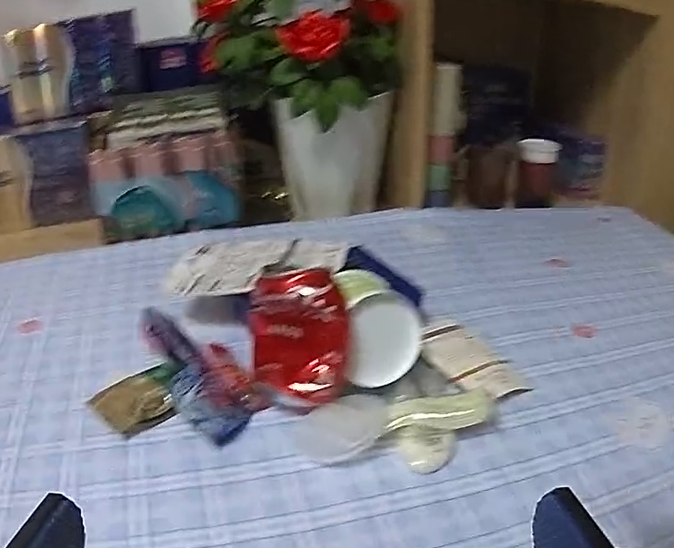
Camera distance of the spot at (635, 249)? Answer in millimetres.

It's about 732 millimetres away.

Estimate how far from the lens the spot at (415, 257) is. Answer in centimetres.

It's 67.2 centimetres away.

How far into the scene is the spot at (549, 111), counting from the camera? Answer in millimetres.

1090 millimetres from the camera.

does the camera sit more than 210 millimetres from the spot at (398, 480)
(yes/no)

yes

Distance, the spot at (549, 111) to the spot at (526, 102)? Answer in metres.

I'd say 0.059 metres.

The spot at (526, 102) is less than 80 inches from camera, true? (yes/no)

yes

